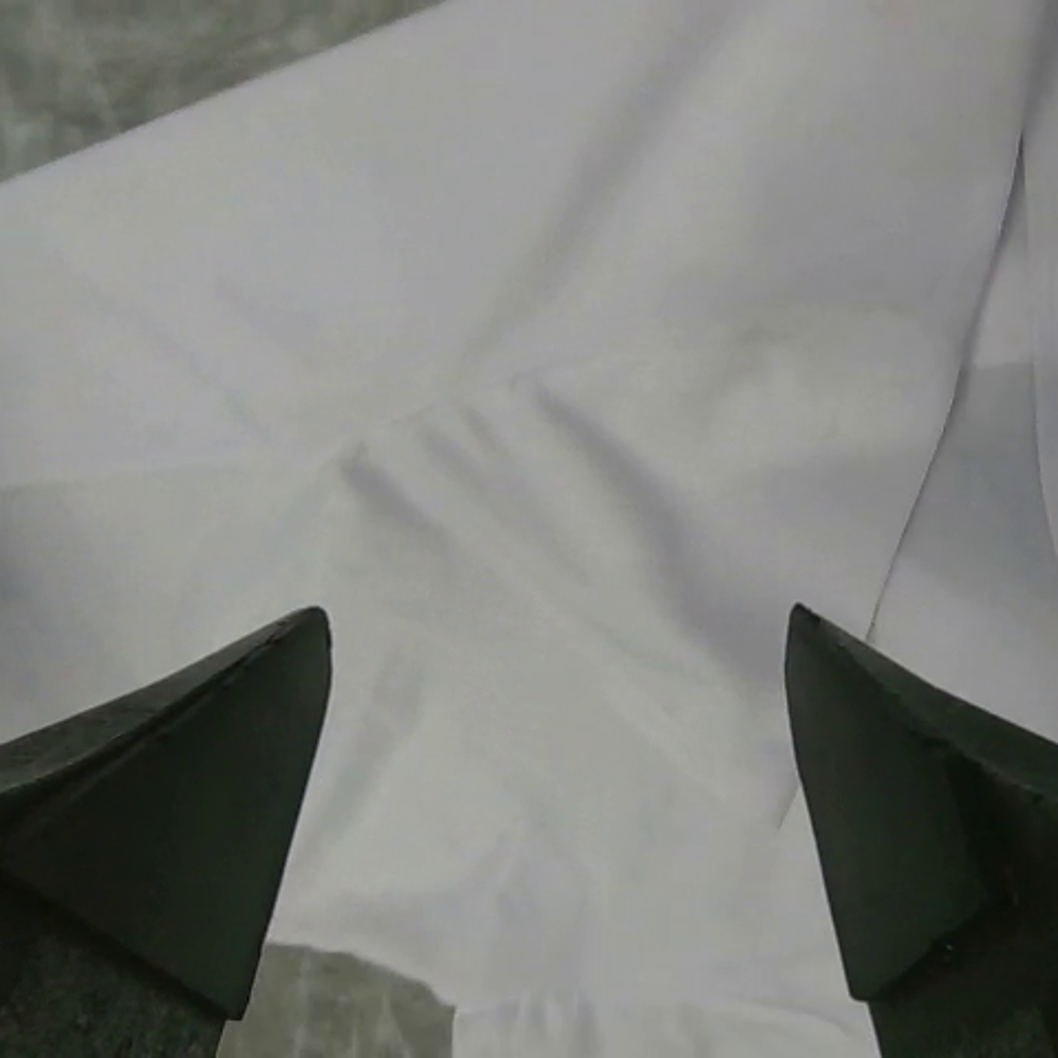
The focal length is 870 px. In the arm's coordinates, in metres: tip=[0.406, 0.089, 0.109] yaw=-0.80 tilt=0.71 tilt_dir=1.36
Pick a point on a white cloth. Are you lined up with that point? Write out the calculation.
White cloth: at (554, 340)
Spot straight below the gripper: (721, 499)
Error right in the image ~ -0.048 m
Error up in the image ~ 0.040 m
Image right, in the arm's axes = (cos(yaw), sin(yaw)) = (cos(-0.80), sin(-0.80)) = (0.697, -0.717)
Image up, in the arm's axes = (-sin(yaw), cos(yaw)) = (0.717, 0.697)
Move = error right * image right + error up * image up = -0.048 * (0.697, -0.717) + 0.040 * (0.717, 0.697) = (-0.005, 0.062) m
Target = tip + move = (0.406, 0.089) + (-0.005, 0.062) = (0.401, 0.151) m
Length of the move = sqrt((-0.005)**2 + 0.062**2) = 0.062 m
Lined up (within 0.02 m)? 0.062 >= 0.02, so no
